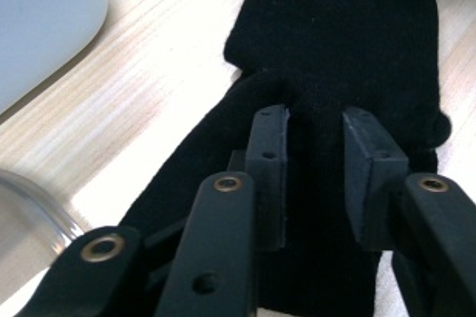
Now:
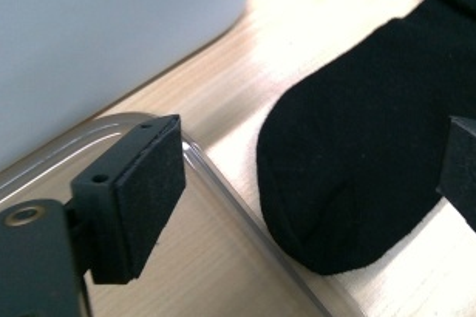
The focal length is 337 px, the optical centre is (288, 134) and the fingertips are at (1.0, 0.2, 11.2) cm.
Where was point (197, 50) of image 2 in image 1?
[52, 75]
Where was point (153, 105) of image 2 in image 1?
[2, 154]
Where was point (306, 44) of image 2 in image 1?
[191, 47]
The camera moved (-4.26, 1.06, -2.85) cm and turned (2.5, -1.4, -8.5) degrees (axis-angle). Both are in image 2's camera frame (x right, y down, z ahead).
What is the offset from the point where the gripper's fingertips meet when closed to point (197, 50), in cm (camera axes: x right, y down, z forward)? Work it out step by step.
Same point in image 1: (52, 75)
Lens distortion: small
Corrected for the turn = (52, 75) rotated by (-2.5, 1.4, 8.5) degrees = (76, 58)
Shift in x = 76 - 197 = -121 px
Pixels from centre = 76 - 288 = -212 px
Depth = (focal length · move right - pixels from centre · move ahead) / shift = (337 · (-4.26) - (-212) · (-2.85)) / (-121) = (-1435.62 - 604.2) / (-121) = -2039.82 / (-121) = 16.9 cm
Right of the camera = (x - centre x) · depth / focal length = (197 - 288) · 16.9 / 337 = -4.6 cm
Down from the camera = (y - centre y) · depth / focal length = (50 - 134) · 16.9 / 337 = -4.2 cm
Offset = (right, down, depth) - fingertips = (-4.6, -4.2, 16.9) - (1.0, 0.2, 11.2) = (-5.6, -4.4, 5.7) cm
Between the fingers? no
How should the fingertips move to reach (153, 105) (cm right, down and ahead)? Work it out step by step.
Same point in image 1: (2, 154)
Lens distortion: small
Corrected for the turn = (2, 154) rotated by (-2.5, 1.4, 8.5) degrees = (15, 127)
Shift in x = 15 - 153 = -138 px
Pixels from centre = 15 - 288 = -273 px
Depth = (focal length · move right - pixels from centre · move ahead) / shift = (337 · (-4.26) - (-273) · (-2.85)) / (-138) = (-1435.62 - 778.05) / (-138) = -2213.67 / (-138) = 16.0 cm
Right of the camera = (x - centre x) · depth / focal length = (153 - 288) · 16.0 / 337 = -6.4 cm
Down from the camera = (y - centre y) · depth / focal length = (105 - 134) · 16.0 / 337 = -1.4 cm
Offset = (right, down, depth) - fingertips = (-6.4, -1.4, 16.0) - (1.0, 0.2, 11.2) = (-7.4, -1.6, 4.8) cm
Between the fingers? no
